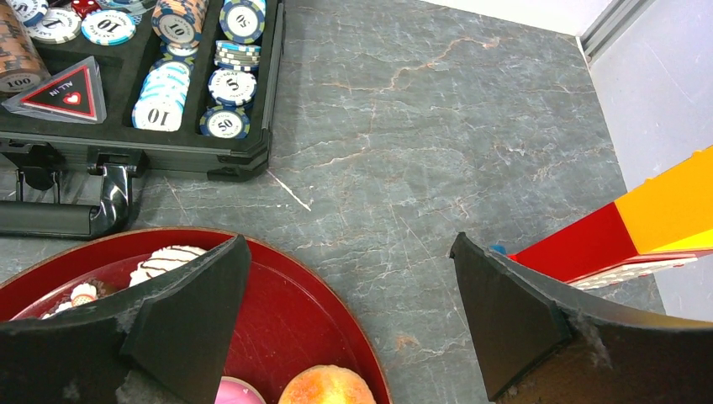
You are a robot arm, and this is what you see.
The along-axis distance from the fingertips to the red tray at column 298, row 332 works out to 1.4cm.
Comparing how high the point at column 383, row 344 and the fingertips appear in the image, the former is lower.
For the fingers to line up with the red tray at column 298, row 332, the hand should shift 4.1cm left.
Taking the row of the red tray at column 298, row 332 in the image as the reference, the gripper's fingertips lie above it.
